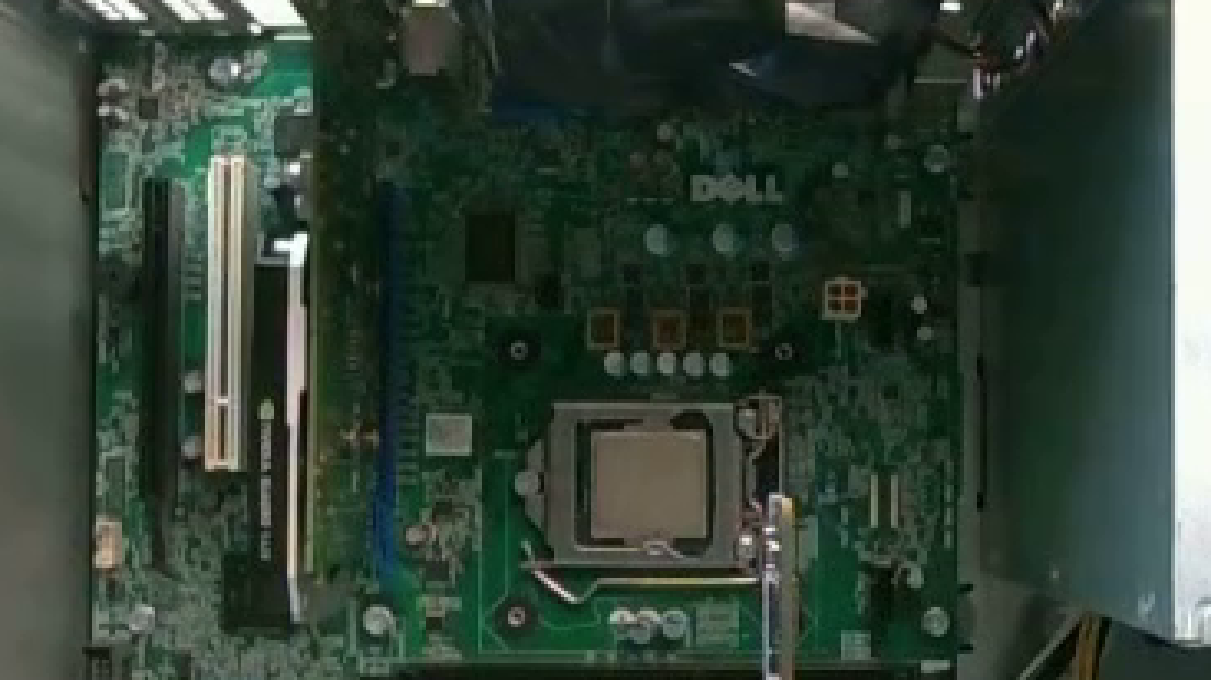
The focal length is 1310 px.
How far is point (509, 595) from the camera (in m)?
0.368
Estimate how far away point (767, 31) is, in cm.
27.5
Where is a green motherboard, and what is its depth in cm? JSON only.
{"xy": [582, 335], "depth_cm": 37.0}
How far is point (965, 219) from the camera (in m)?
0.382
